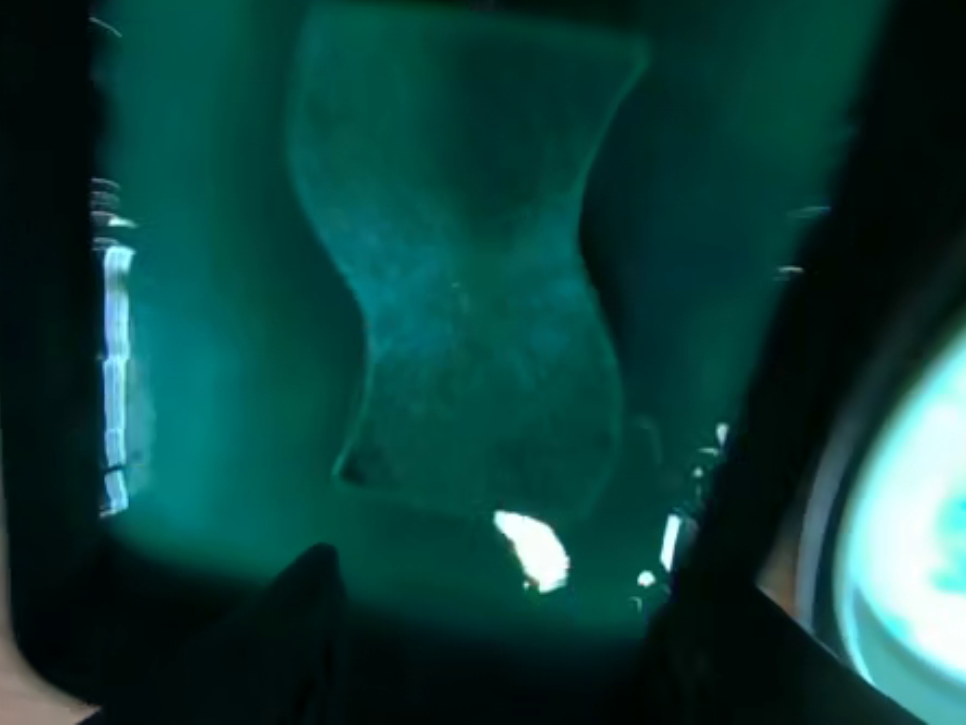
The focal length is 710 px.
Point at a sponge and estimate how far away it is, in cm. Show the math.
Position in the image: (473, 312)
Edges: (437, 511), (472, 12)
Size in the image = sqrt((472 - 437)**2 + (511 - 12)**2) = 500 px
Real size ~ 10.9 cm
Depth = focal length * real size / size in the image = 710 * 10.9 / 500 = 15.5 cm
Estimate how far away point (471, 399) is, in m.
0.159
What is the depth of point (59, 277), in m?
0.178
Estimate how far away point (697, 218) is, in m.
0.175
